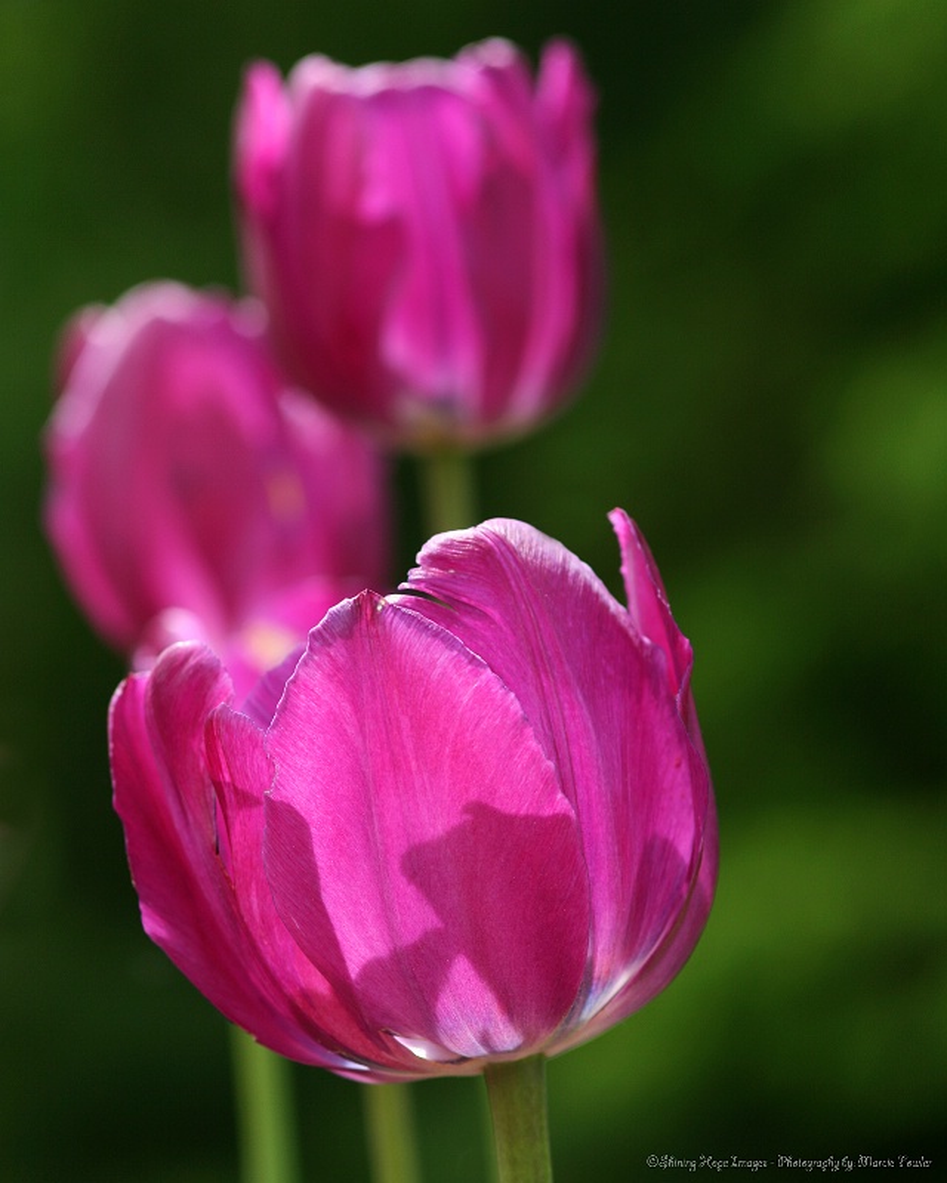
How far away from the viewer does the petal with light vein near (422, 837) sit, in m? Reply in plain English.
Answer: It's 0.272 metres away.
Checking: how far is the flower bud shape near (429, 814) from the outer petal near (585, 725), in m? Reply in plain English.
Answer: Roughly 0.020 metres in a straight line.
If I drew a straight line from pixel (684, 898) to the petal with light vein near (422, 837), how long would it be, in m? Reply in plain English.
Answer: Looks like 0.031 metres.
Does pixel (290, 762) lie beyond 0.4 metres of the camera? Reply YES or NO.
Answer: NO
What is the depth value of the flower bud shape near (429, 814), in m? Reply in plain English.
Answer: It's about 0.271 metres away.
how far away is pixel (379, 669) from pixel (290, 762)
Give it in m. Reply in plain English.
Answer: It's about 0.014 metres.
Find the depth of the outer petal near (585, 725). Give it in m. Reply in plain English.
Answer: The camera is 0.279 metres from the outer petal near (585, 725).
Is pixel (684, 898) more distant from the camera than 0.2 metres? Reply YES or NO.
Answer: YES
